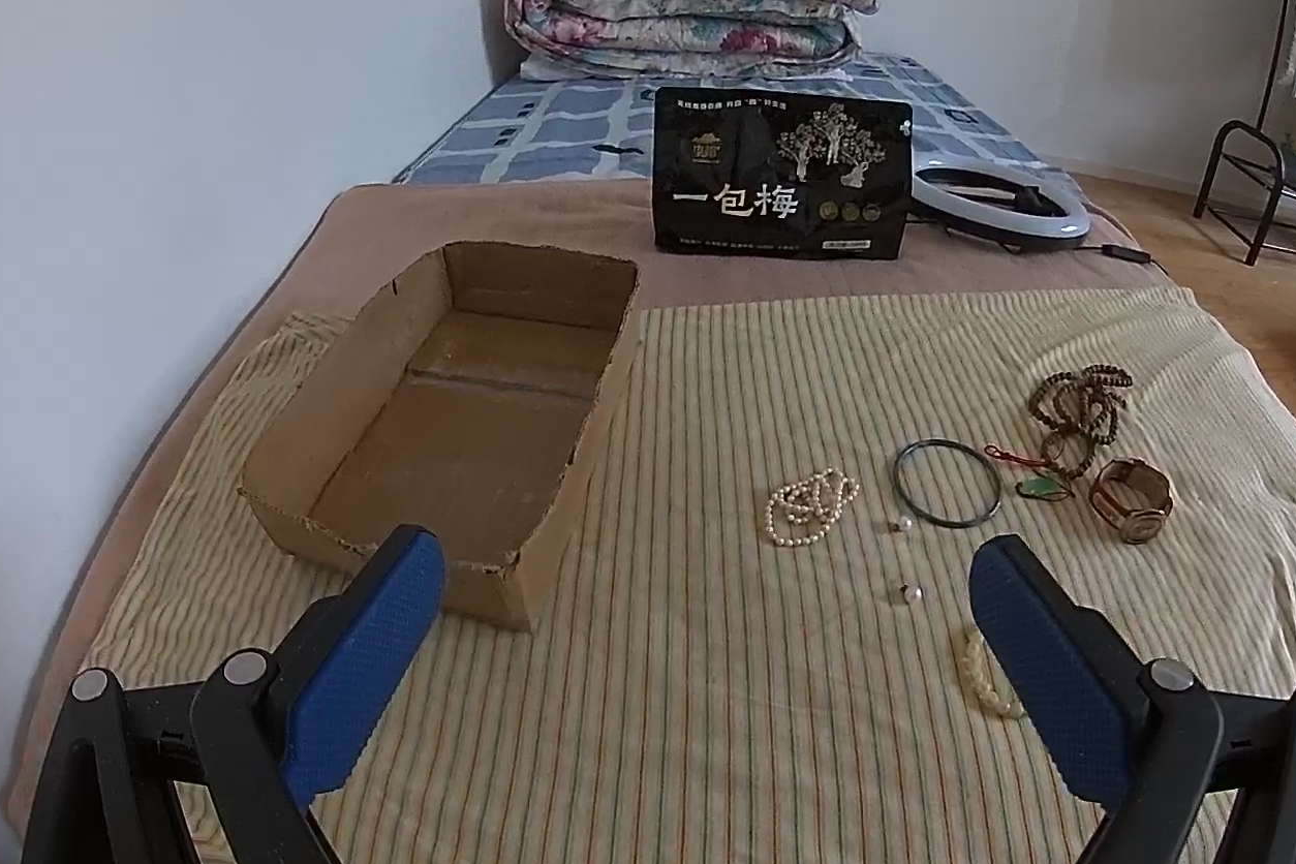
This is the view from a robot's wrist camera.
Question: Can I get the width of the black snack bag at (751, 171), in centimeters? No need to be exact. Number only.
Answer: 15

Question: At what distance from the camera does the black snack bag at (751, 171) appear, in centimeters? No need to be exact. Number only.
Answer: 55

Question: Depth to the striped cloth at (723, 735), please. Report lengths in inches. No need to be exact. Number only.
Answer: 10

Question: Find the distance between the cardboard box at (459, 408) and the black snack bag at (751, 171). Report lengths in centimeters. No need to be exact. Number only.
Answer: 32

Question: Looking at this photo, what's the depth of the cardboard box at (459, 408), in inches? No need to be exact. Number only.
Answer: 16

